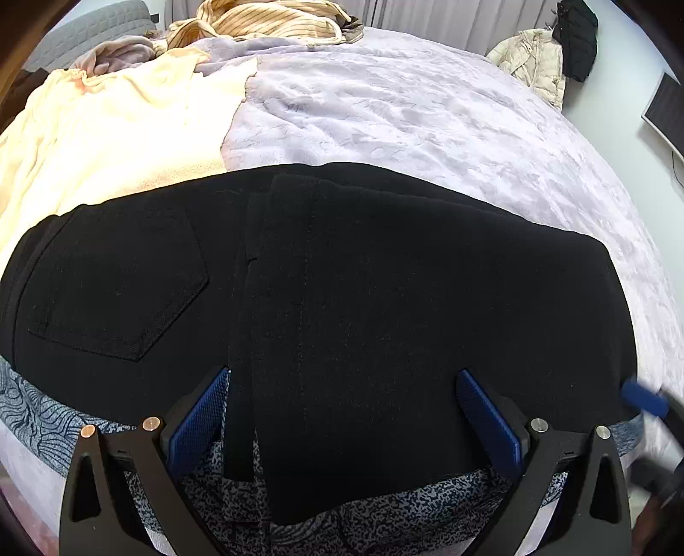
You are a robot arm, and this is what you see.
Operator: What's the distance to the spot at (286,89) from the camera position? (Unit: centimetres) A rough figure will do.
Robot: 26 cm
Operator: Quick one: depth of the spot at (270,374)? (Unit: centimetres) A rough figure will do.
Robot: 10 cm
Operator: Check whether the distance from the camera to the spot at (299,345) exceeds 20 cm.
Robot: No
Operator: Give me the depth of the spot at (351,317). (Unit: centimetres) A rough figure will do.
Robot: 11 cm
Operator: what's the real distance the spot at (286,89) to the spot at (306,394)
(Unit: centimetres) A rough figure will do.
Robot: 34 cm
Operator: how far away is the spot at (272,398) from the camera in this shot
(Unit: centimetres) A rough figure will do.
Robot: 9 cm
